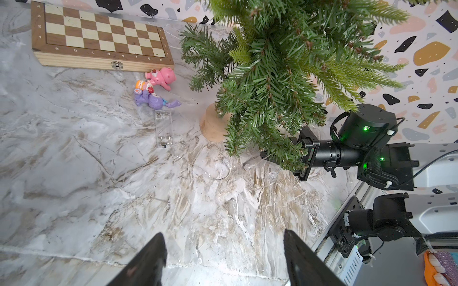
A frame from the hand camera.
- Robot self-check: advance 60 centimeters in gripper direction; still short of the chessboard near (x=99, y=34)? Return a boolean.
- False
- How far laterally do the gripper fingers have to travel to be aligned with the chessboard near (x=99, y=34)? Answer in centimeters.
- 26.4 centimeters to the left, more or less.
- Where along the depth axis is the purple toy near (x=153, y=99), counting from the camera? Answer in centimeters.
- The depth is 33.4 centimeters.
- Work out where to send the fingers, relative to themselves, to reach the pink toy near (x=162, y=78). Answer in centimeters.
- You'd move 14.8 centimeters to the left, 5.7 centimeters up and 34.0 centimeters forward.
- What is the vertical displacement of the purple toy near (x=153, y=99) from the gripper axis in the end effector's frame? Answer in centimeters.
- Move 2.4 centimeters up.
